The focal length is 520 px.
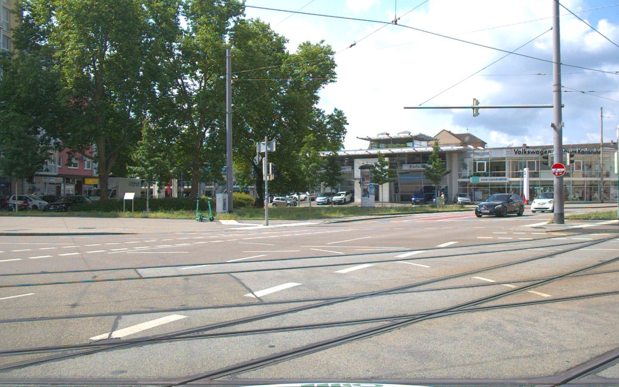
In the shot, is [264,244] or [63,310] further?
[264,244]

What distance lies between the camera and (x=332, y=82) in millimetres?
56261

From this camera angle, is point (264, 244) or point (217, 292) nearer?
point (217, 292)

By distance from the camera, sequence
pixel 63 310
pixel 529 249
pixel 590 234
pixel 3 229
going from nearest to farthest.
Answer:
1. pixel 63 310
2. pixel 529 249
3. pixel 590 234
4. pixel 3 229

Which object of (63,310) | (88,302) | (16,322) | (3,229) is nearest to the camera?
(16,322)

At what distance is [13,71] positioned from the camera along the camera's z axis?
130 feet

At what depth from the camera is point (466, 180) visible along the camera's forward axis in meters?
73.6

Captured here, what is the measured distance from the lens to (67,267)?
37.1 ft

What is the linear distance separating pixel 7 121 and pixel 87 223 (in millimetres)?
14252

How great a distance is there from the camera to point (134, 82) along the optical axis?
124 feet

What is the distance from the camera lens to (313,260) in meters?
12.2

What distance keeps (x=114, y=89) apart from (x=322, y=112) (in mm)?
20360

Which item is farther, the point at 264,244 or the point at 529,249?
the point at 264,244

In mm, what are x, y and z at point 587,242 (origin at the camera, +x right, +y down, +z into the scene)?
(8243, 1490, 15698)

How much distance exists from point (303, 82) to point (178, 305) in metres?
46.9

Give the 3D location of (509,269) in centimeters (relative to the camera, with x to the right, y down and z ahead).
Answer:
(382, 149, 1022)

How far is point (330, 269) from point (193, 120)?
42.5 meters

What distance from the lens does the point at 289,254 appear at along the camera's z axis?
13.2 m

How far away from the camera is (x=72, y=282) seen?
937 centimetres

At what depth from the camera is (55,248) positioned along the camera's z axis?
49.9 ft

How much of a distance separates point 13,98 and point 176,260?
34672mm

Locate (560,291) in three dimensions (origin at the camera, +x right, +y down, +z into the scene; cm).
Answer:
(378, 148, 799)

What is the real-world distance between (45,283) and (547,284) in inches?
337
